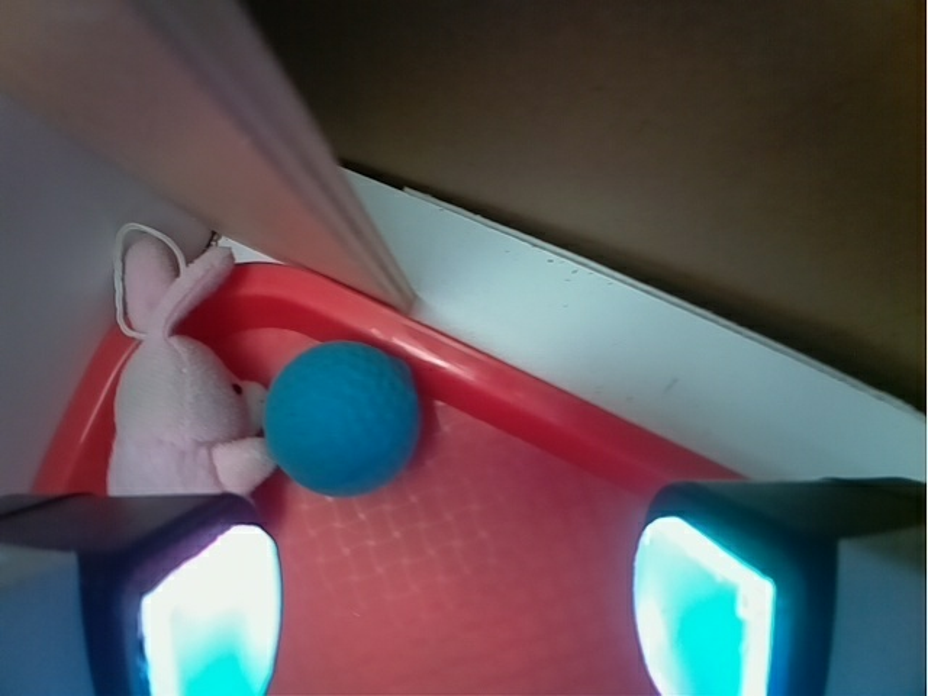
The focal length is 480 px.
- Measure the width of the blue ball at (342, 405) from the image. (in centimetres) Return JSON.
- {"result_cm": 4.1}
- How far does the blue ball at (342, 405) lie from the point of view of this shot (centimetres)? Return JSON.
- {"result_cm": 12.4}
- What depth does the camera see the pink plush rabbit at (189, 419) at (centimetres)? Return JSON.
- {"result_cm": 12.6}
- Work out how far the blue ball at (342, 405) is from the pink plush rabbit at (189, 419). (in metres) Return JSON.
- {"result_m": 0.043}
